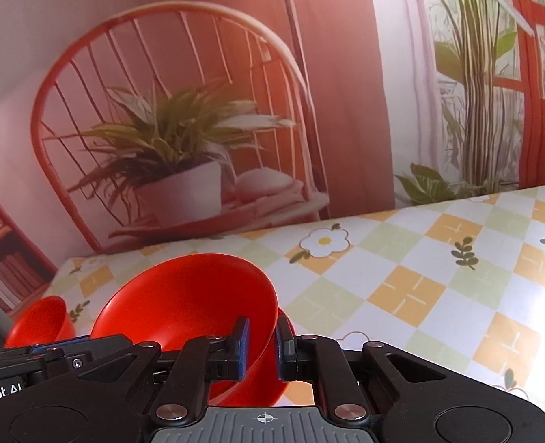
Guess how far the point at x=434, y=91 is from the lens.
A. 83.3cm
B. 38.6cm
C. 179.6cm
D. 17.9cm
B.
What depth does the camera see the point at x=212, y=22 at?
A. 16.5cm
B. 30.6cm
B.
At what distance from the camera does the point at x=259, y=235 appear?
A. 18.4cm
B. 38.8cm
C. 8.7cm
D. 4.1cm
B.
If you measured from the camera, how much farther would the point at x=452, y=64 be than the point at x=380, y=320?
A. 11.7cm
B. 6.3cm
A.
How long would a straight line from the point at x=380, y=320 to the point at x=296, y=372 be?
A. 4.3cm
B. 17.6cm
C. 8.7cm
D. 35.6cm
B.
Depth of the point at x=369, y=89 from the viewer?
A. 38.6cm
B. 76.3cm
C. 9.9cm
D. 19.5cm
A.
